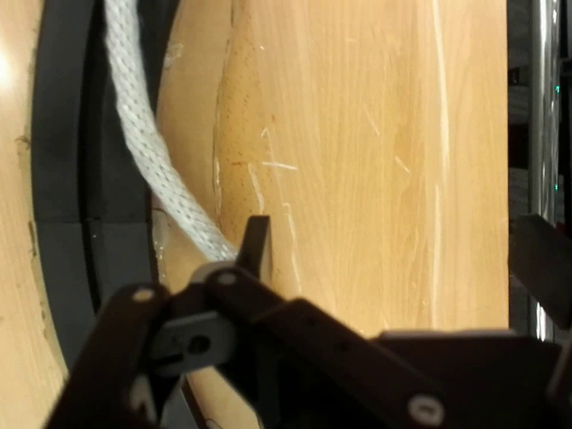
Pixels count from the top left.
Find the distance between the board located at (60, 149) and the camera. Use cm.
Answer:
Close to 27.1 centimeters.
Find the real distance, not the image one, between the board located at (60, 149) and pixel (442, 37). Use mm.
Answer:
~287 millimeters
